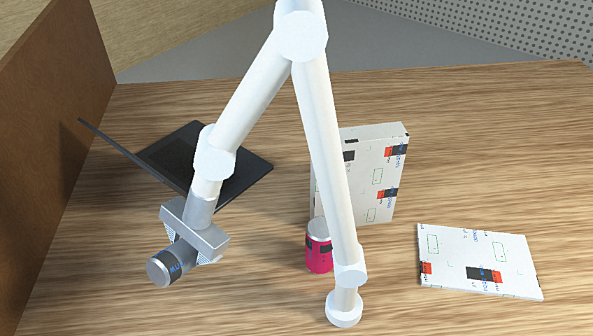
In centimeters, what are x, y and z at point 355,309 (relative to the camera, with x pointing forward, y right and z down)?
(83.4, 11.5, 27.6)

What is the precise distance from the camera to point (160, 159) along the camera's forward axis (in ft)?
3.936

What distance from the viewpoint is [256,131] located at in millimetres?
1312

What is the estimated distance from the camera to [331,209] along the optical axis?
63.2 centimetres

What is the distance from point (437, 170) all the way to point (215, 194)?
744 millimetres

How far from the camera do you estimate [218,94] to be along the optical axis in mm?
1471

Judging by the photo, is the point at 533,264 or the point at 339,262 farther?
the point at 533,264

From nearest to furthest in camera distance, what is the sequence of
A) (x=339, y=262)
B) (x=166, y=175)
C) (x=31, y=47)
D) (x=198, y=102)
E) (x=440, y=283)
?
(x=339, y=262)
(x=440, y=283)
(x=31, y=47)
(x=166, y=175)
(x=198, y=102)

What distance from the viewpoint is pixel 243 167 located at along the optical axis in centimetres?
117.5

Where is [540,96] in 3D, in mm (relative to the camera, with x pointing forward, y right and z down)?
(1445, 823, -242)

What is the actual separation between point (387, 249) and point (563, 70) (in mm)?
1114

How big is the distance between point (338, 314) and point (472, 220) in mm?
438

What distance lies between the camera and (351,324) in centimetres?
83.4

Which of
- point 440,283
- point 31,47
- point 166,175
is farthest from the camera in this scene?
point 166,175

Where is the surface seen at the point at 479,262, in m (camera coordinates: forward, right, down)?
(0.943, 0.403, 0.207)

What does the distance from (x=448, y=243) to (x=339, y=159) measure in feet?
1.749

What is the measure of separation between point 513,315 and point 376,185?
375mm

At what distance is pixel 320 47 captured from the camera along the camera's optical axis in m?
0.446

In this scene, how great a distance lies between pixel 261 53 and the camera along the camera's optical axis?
1.580ft

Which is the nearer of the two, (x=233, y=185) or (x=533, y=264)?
(x=533, y=264)

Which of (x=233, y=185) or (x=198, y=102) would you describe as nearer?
(x=233, y=185)

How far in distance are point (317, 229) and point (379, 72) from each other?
34.88 inches

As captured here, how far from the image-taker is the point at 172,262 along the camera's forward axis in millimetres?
671
